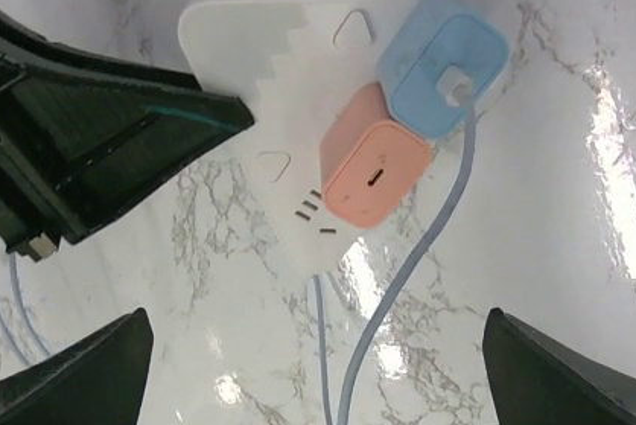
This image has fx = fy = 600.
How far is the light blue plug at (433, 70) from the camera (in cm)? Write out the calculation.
Actual size ≈ 4.6 cm
Opposite edges: (398, 120), (476, 13)
Apparent size = sqrt((476 - 398)^2 + (120 - 13)^2) = 132 px
Depth = focal length * actual size / apparent size = 600 * 4.6 / 132 = 20.9 cm
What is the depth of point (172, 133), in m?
0.24
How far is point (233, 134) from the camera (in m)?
0.25
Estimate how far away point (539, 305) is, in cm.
29.1
